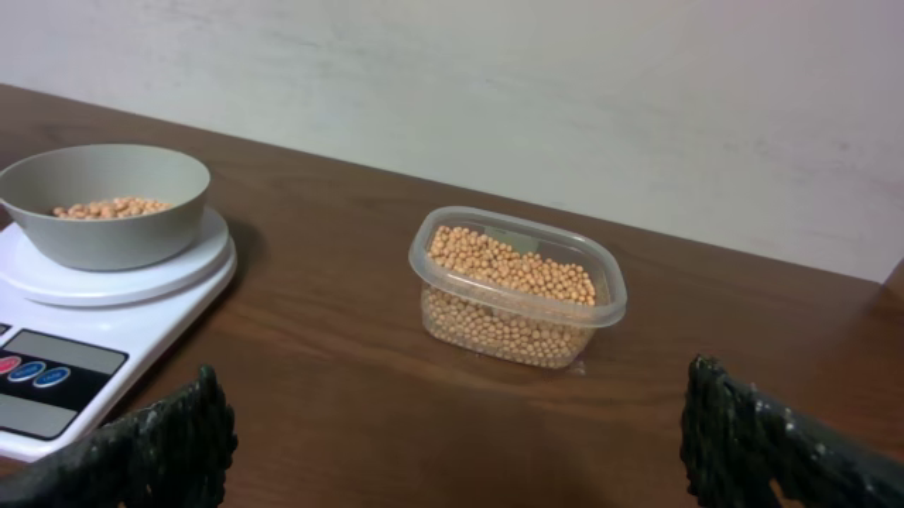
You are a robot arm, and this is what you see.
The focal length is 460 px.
Query: Which direction and how far sideways to align the fingertips with the bowl @ <89, 174>?
A: 10.7 in to the right
B: 10.7 in to the left
Result: B
Query: Please find the distance between the scale @ <92, 323> and the gripper's fingertips.
A: 11.4 in
B: 6.5 in
Result: A
Query: Estimate how much forward motion is left before the fingertips draw even with the bowl @ <89, 174>.
A: 5.1 in
B: 10.3 in
Result: B
